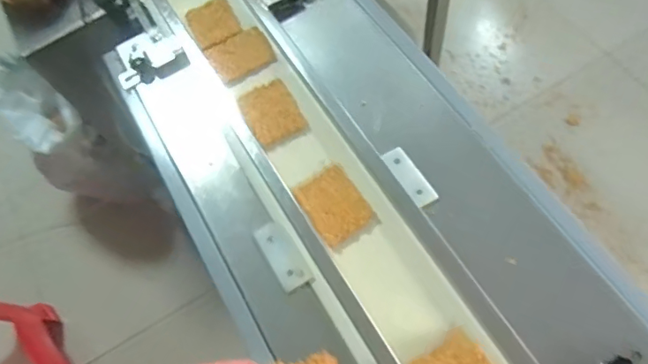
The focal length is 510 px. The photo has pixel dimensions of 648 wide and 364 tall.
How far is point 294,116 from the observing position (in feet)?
2.264

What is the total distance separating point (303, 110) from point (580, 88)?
44.25 inches

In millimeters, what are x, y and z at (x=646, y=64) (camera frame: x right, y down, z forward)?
(927, -336, 1474)

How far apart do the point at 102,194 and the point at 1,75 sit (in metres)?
0.390

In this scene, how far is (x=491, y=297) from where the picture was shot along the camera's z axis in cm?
55.5

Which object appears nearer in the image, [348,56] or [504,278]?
[504,278]

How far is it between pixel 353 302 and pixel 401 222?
110 mm

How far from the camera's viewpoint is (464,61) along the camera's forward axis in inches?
62.18

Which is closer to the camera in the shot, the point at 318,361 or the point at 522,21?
the point at 318,361

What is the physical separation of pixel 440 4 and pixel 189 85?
0.687 m

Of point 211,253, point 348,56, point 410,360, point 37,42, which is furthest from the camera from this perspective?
point 37,42

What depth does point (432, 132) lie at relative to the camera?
659 mm

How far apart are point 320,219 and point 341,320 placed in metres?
0.119

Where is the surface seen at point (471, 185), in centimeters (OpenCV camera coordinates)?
(17.6, 0.4, 61.0)

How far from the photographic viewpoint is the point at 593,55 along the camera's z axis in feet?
5.004

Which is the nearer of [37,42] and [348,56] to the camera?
[348,56]

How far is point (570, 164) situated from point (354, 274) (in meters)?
0.987

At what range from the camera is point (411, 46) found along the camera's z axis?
743mm

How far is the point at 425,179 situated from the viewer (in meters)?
0.623

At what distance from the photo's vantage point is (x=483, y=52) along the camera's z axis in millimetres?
1592

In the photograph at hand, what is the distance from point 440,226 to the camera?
59.5 cm

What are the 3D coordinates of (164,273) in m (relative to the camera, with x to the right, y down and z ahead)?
(-0.425, 0.244, 1.368)

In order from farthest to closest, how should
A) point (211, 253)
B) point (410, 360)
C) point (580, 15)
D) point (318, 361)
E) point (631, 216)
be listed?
point (580, 15) → point (631, 216) → point (211, 253) → point (410, 360) → point (318, 361)
